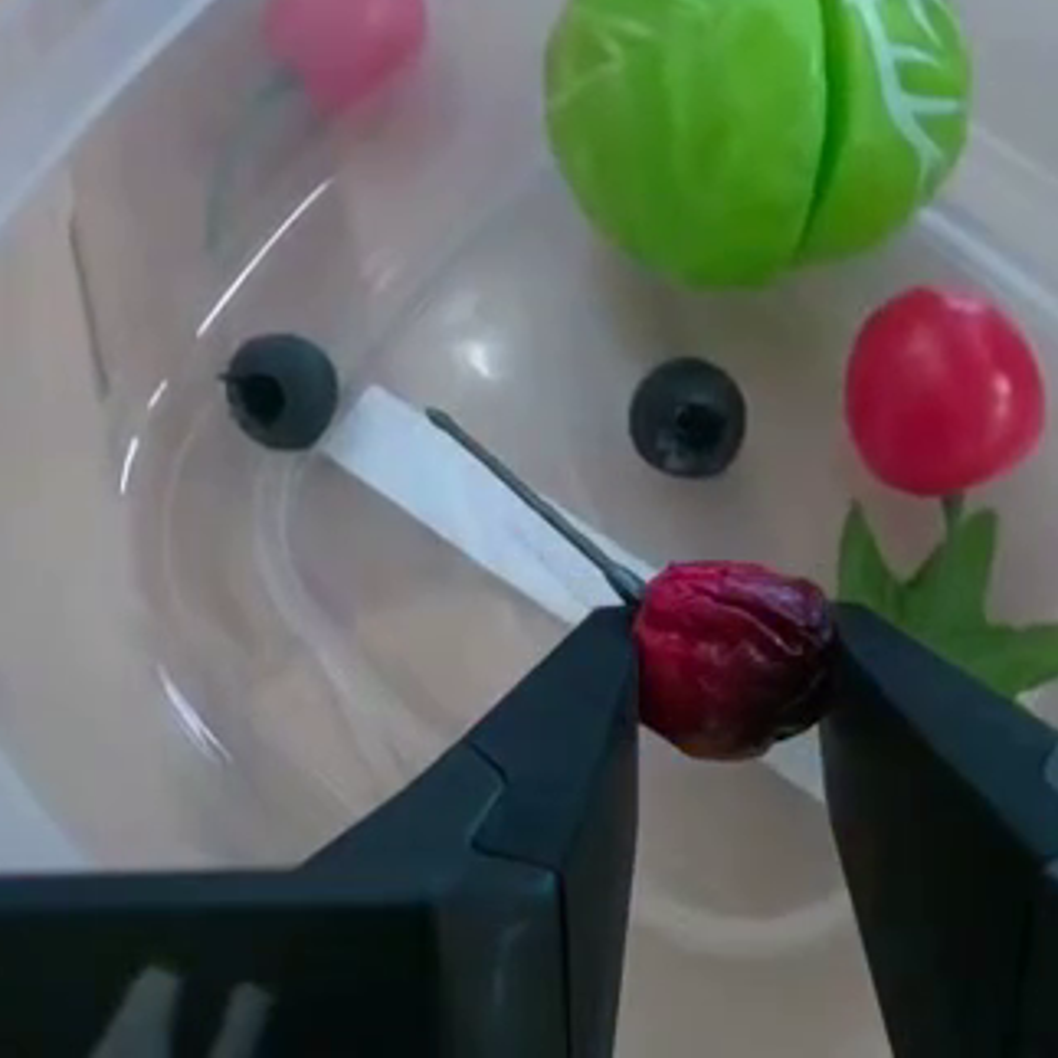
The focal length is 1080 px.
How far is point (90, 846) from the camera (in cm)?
14.0
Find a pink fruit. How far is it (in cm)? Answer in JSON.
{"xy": [345, 21], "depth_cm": 17.7}
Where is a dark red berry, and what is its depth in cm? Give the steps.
Position in the image: (732, 620)
Opposite edges: (733, 565), (733, 758)
Span in the image = 758 - 565 = 193 px
Physical span ≈ 1.8 cm
Depth = focal length · physical span / span in the image = 1080 · 1.8 / 193 = 10.1 cm
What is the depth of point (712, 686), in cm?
9.6
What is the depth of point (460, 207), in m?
0.17
